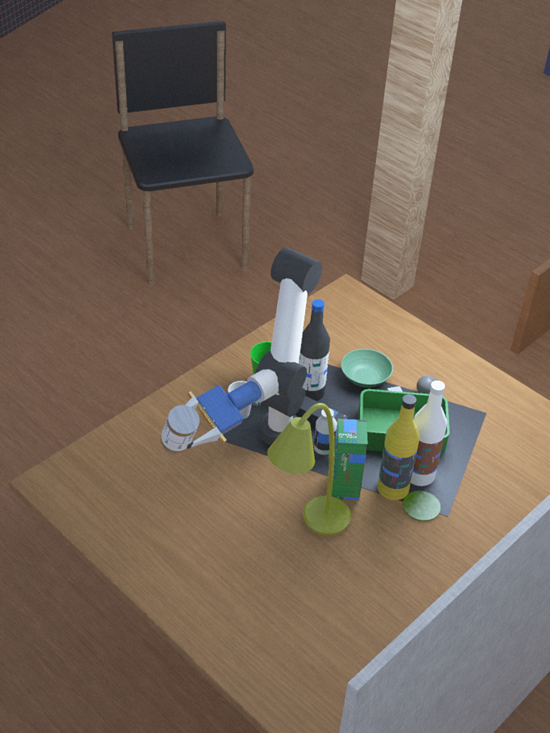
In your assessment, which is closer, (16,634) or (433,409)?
(433,409)

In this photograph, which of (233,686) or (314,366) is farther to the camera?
(314,366)

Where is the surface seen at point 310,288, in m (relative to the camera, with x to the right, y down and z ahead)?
(0.078, -0.172, 2.286)

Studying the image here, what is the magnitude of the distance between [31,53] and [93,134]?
34.49 inches

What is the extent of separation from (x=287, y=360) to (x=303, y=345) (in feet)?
1.149

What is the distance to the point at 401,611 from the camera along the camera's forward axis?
7.372 ft

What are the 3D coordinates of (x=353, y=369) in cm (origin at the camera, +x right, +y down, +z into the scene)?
(21.0, 0.9, 278.5)

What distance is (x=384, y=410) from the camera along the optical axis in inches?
105.63

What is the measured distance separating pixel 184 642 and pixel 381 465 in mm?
618

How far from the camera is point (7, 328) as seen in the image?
383.1 centimetres

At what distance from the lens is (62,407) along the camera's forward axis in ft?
11.639

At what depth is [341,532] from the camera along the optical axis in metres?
2.389

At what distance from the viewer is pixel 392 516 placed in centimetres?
243.7

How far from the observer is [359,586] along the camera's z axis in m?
2.290

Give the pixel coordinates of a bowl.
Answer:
(367, 367)

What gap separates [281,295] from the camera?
7.431ft

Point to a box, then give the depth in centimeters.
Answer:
[349, 458], 236.6 centimeters

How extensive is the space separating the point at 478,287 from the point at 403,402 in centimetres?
194.7

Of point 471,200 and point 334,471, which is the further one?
point 471,200
